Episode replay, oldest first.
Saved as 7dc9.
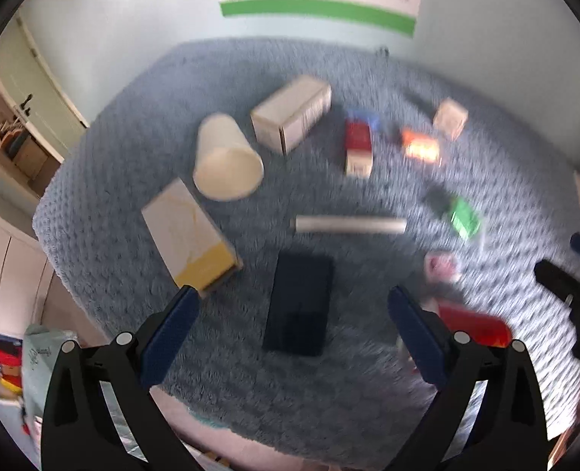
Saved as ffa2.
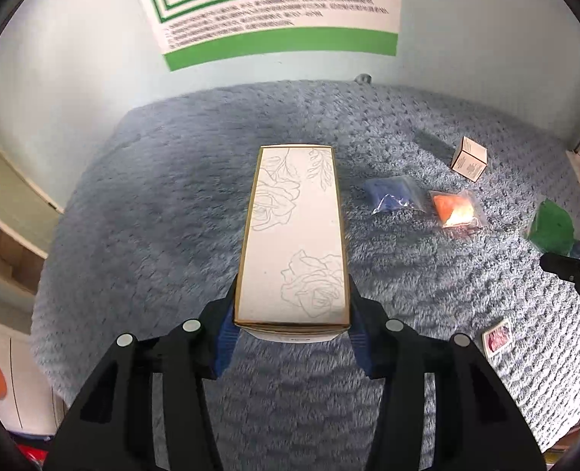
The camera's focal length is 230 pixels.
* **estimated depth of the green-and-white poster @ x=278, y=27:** 11.1 inches
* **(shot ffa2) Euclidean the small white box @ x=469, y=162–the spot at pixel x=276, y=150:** 9.9 inches
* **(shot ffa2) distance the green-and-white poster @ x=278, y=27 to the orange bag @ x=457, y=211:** 15.7 inches
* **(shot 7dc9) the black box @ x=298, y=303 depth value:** 7.2 inches
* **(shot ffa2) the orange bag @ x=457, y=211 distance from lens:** 8.0 inches
